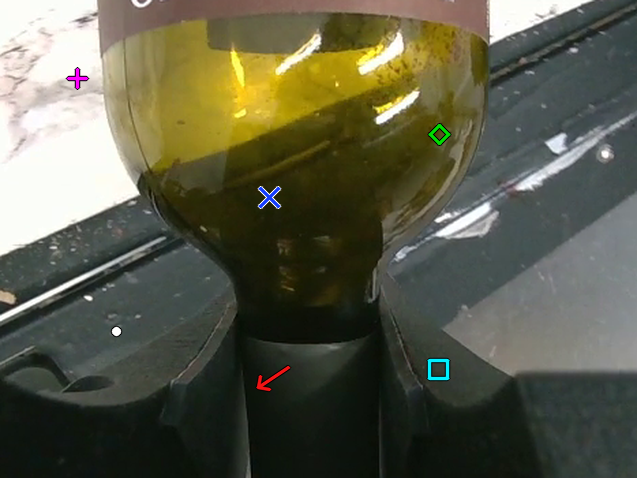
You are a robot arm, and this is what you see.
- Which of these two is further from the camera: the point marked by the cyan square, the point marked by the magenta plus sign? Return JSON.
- {"answer": "point marked by the magenta plus sign"}
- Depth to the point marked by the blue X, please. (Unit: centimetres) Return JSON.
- {"answer_cm": 8.6}
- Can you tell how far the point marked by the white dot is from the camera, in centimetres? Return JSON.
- {"answer_cm": 23.1}
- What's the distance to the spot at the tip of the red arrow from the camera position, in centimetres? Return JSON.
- {"answer_cm": 10.8}
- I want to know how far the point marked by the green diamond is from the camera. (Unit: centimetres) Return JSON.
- {"answer_cm": 9.0}
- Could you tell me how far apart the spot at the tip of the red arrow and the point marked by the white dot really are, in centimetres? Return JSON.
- {"answer_cm": 14.3}
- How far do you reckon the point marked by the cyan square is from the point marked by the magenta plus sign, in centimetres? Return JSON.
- {"answer_cm": 17.2}
